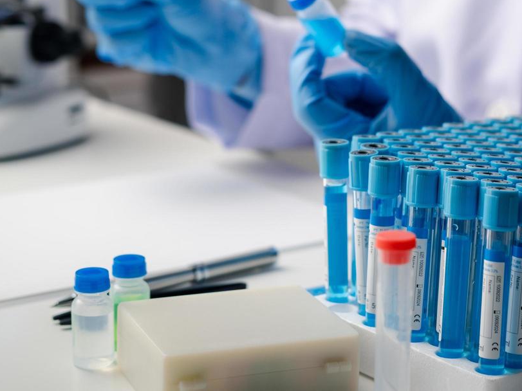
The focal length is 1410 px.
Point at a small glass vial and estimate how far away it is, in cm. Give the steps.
Position in the image: (92, 319)
Edge pixels: (91, 267), (93, 368)
Span in pixels = √((93 − 91)² + (368 − 267)²) = 101 px
Real span ≈ 5.7 cm
Distance = focal length × real span ÷ span in pixels = 1410 × 5.7 ÷ 101 = 79.6 cm
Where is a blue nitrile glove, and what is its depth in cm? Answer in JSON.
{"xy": [168, 20], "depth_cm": 114.1}
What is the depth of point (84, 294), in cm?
78.2
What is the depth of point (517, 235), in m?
0.751
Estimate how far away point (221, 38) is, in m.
1.169
